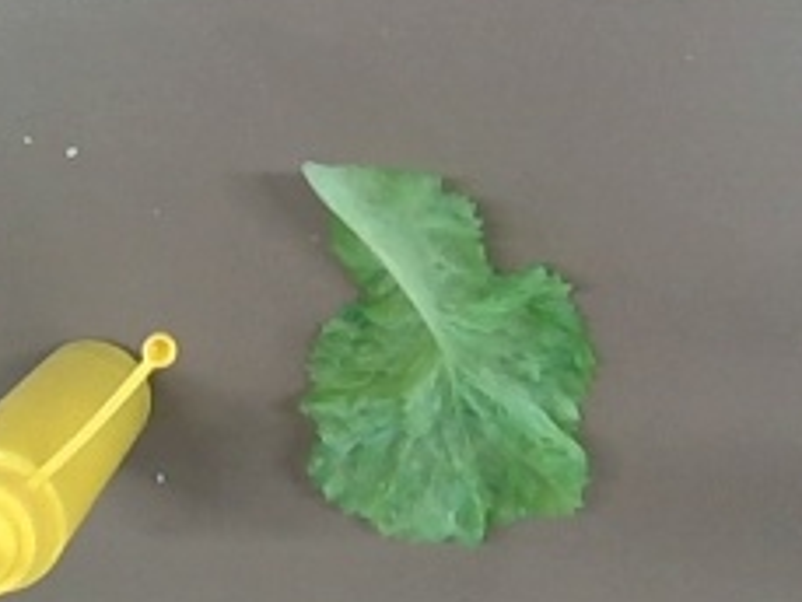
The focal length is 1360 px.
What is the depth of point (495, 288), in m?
0.529
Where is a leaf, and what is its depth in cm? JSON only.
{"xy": [450, 383], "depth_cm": 53.1}
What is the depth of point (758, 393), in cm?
54.8
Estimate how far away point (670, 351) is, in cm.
54.5
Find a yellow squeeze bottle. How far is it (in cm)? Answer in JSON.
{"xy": [5, 498], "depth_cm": 39.6}
